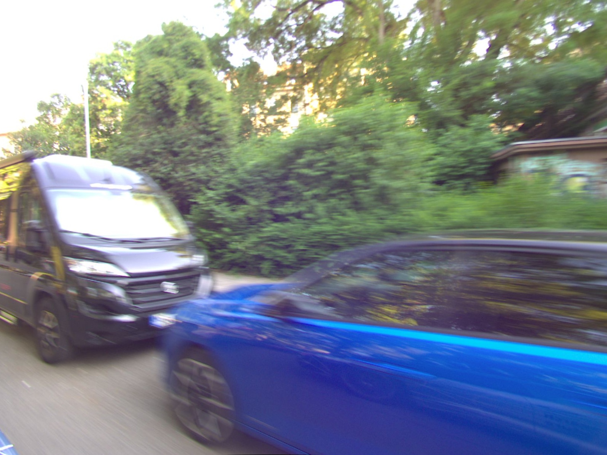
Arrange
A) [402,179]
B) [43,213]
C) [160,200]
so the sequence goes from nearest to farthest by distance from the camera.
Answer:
[43,213], [160,200], [402,179]

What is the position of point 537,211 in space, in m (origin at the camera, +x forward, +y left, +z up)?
(6.70, -3.93, 0.27)

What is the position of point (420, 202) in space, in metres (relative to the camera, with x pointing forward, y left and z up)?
(8.64, -2.58, 0.54)

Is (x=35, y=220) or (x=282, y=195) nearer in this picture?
(x=35, y=220)

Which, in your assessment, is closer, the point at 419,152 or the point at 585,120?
the point at 419,152

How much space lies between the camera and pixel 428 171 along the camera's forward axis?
934 centimetres

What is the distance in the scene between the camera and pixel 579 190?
9.59 m

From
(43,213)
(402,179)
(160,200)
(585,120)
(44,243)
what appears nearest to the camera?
(44,243)

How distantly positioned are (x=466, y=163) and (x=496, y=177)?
3.80 feet

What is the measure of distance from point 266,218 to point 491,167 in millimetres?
7485

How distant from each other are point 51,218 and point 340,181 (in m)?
6.22

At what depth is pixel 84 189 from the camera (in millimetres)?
4739

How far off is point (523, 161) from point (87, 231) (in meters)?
10.7

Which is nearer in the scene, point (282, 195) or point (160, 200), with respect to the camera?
point (160, 200)

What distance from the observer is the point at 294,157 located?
9.60 metres

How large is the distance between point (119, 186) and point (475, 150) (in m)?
11.2

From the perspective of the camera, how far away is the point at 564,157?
10.5 meters

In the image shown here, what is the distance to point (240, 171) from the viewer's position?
11.1m

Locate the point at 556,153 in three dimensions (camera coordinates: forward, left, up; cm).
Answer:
(1048, -662, 188)

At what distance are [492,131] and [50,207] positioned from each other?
12.8m

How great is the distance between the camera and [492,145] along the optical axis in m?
12.0

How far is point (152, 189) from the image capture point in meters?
5.50

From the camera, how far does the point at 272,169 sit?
10547 millimetres
